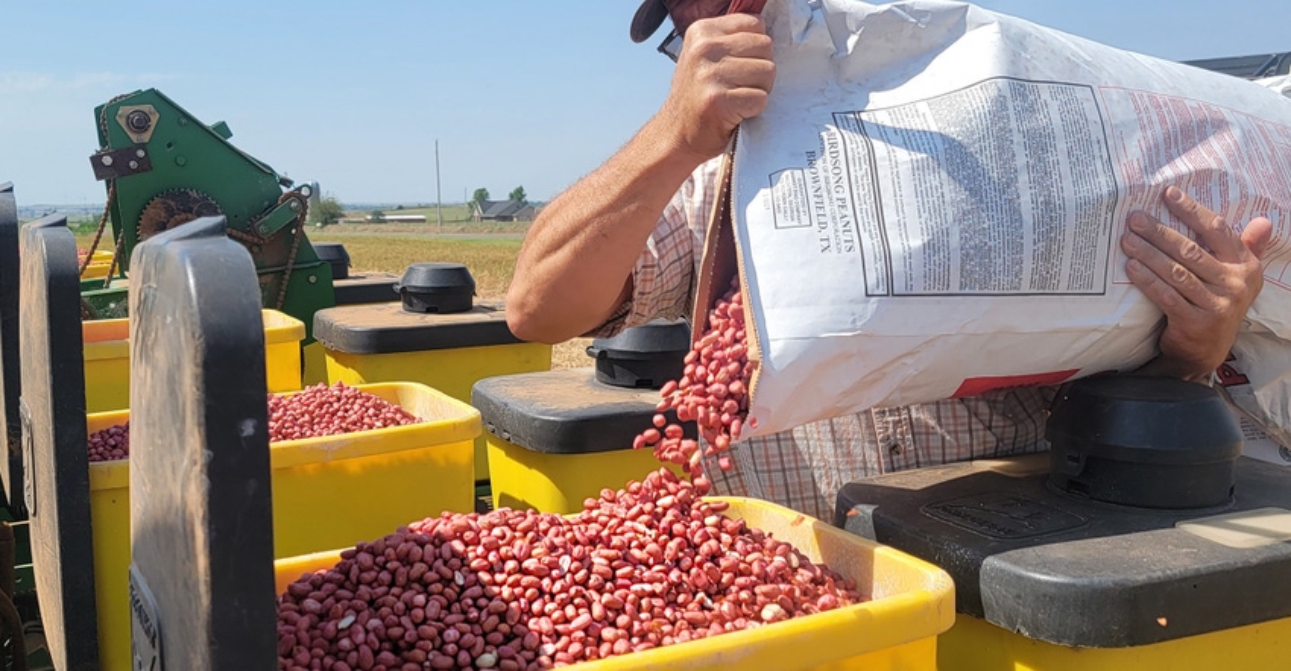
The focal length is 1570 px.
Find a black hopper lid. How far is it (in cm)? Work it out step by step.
Position in the image: (1142, 442)
Opposite edges: (1045, 431), (1240, 454)
Span in pixels = √((1240 − 1045)² + (454 − 431)²) = 196 px
True span ≈ 22.6 cm
Distance from the camera = focal length × true span / span in pixels = 1570 × 22.6 / 196 = 181.0 cm
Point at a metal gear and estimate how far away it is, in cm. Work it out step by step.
Position in the image: (173, 211)
Opposite edges: (138, 223), (213, 199)
Span in pixels = √((213 − 138)² + (223 − 199)²) = 79 px
True span ≈ 18.9 cm
Distance from the camera = focal length × true span / span in pixels = 1570 × 18.9 / 79 = 375.6 cm
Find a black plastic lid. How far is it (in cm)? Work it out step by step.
Position in the image: (565, 412)
Opposite edges: (471, 403), (693, 422)
Span in pixels = √((693 − 471)² + (422 − 403)²) = 223 px
True span ≈ 37.5 cm
Distance from the camera = focal length × true span / span in pixels = 1570 × 37.5 / 223 = 264.0 cm
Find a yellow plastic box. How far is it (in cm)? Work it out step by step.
Position in the image: (424, 351)
Opposite edges: (315, 333), (549, 366)
Span in pixels = √((549 − 315)² + (366 − 333)²) = 236 px
True span ≈ 50.8 cm
Distance from the camera = focal length × true span / span in pixels = 1570 × 50.8 / 236 = 337.9 cm
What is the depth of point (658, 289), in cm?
224.2
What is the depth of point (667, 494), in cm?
184.7
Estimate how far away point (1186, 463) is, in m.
1.79
